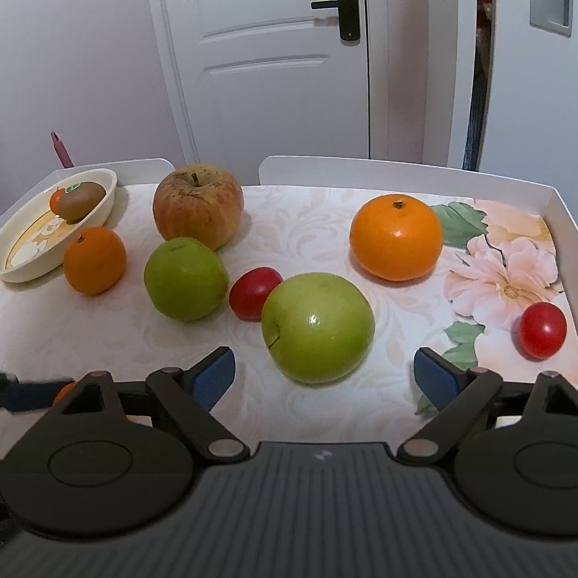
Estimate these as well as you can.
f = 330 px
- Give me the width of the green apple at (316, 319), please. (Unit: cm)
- 5.3 cm
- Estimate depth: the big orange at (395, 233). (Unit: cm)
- About 19.3 cm from the camera.
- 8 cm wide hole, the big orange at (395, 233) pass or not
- yes
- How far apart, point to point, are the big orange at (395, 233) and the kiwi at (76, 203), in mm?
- The distance is about 337 mm.
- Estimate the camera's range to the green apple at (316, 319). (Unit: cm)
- Maybe 14.4 cm.
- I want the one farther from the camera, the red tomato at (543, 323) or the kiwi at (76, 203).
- It would be the kiwi.
